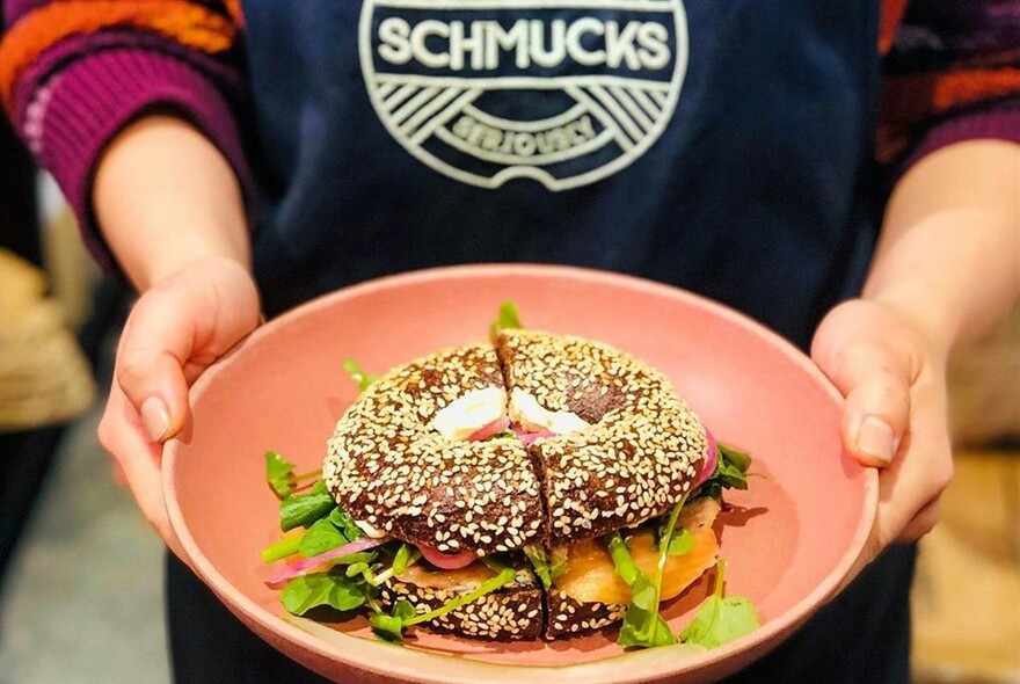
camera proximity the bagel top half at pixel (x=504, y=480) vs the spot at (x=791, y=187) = bagel top half at pixel (x=504, y=480)
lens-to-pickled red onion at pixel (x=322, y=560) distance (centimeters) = 46.0
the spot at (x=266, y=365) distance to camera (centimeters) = 51.6
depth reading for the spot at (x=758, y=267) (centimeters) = 58.6
